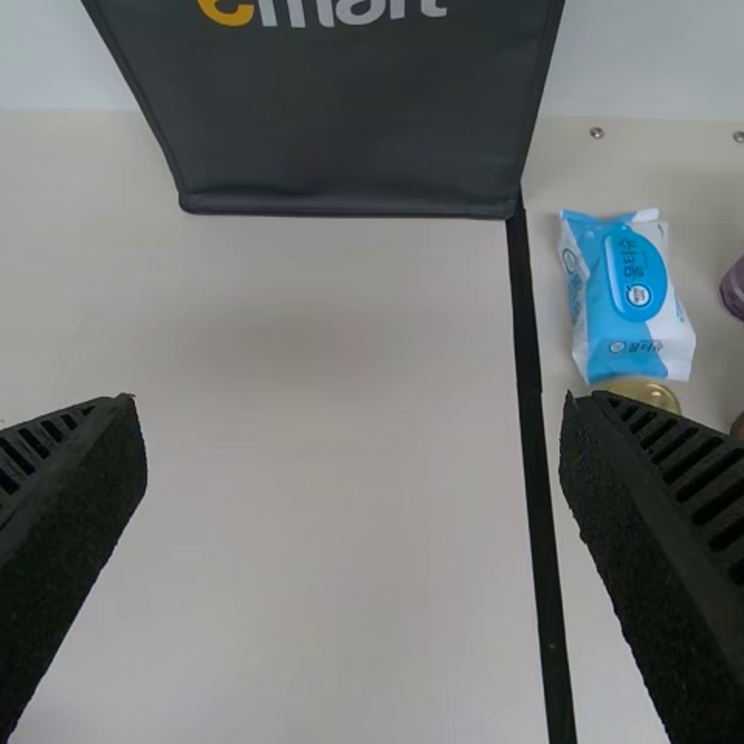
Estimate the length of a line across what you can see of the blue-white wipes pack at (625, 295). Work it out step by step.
Physical size ~ 7.5 cm
Endpoints: (570, 303), (672, 289)
Apparent size = sqrt((672 - 570)**2 + (303 - 289)**2) = 103 px
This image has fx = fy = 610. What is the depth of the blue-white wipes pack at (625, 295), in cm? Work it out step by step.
Depth = focal length * physical size / apparent size = 610 * 7.5 / 103 = 44.4 cm
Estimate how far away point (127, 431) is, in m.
0.106
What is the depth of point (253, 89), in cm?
42.5
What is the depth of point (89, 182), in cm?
55.5
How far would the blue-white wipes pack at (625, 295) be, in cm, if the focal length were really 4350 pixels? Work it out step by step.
Depth = focal length * physical size / apparent size = 4350 * 7.5 / 103 = 316.7 cm
